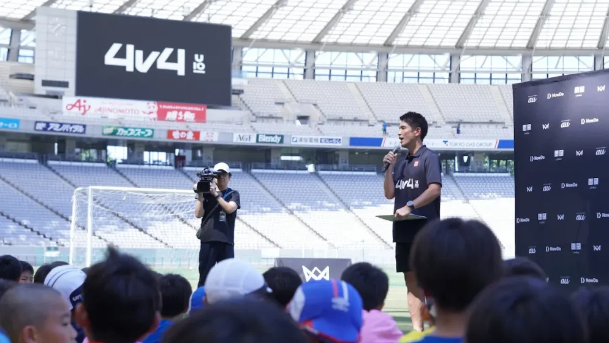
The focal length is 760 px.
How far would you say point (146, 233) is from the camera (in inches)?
1438

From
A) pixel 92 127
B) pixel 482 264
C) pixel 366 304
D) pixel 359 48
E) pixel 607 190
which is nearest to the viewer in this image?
pixel 482 264

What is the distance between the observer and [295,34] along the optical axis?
4470 cm

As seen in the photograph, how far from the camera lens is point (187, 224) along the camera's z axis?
123 feet

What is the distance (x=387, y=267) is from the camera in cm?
2597

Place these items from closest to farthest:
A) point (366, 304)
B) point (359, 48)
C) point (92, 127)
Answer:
1. point (366, 304)
2. point (92, 127)
3. point (359, 48)

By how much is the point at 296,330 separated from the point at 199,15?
4037cm

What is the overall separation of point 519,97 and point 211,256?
167 inches

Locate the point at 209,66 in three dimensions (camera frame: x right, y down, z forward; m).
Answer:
(-4.39, -4.86, 35.35)

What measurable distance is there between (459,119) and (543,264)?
40.7m

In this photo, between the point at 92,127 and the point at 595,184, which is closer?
the point at 595,184

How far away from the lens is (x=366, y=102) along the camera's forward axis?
48.2 meters

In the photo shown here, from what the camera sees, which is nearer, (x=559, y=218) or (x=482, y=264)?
(x=482, y=264)

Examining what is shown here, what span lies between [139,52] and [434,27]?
61.1ft

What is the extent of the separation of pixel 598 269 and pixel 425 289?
6.51 metres

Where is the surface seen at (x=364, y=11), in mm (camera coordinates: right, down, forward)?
(3311, -8774, 41826)

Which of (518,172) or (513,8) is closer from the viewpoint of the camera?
(518,172)

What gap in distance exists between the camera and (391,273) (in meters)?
24.5

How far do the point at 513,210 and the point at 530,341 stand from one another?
4405 cm

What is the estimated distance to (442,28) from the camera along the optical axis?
147ft

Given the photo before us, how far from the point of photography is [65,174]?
1594 inches

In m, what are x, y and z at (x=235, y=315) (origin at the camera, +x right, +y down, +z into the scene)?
(-0.13, 0.27, 1.42)

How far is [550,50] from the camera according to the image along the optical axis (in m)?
47.8
